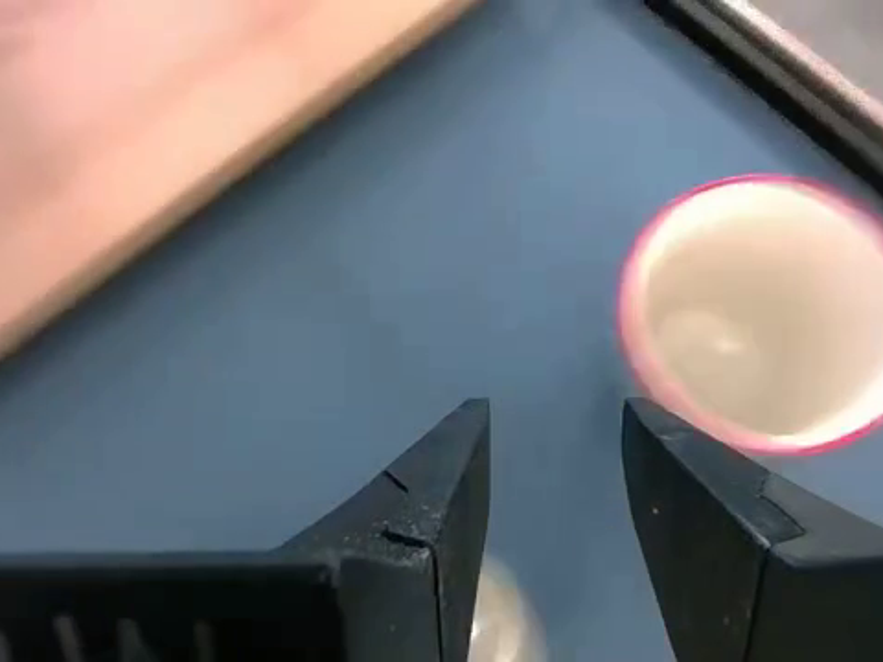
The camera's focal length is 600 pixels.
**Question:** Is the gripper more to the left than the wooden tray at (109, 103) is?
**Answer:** no

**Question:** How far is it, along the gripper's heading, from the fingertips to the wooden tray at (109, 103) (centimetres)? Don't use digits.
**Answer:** twenty-four centimetres

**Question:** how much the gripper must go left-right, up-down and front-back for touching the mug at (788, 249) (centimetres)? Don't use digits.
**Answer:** right by eight centimetres / up by one centimetre / forward by eleven centimetres

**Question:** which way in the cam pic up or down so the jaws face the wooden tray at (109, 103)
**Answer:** up

